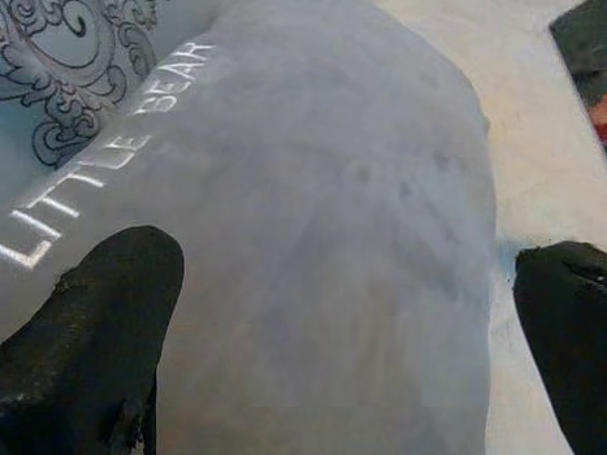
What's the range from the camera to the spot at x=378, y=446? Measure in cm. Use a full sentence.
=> The spot at x=378, y=446 lies at roughly 19 cm from the camera.
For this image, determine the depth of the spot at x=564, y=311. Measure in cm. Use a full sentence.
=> The picture puts the spot at x=564, y=311 at a depth of 8 cm.
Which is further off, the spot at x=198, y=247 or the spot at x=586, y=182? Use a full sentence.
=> Comparing the spot at x=198, y=247 with the spot at x=586, y=182, the object at greater depth is the spot at x=586, y=182.
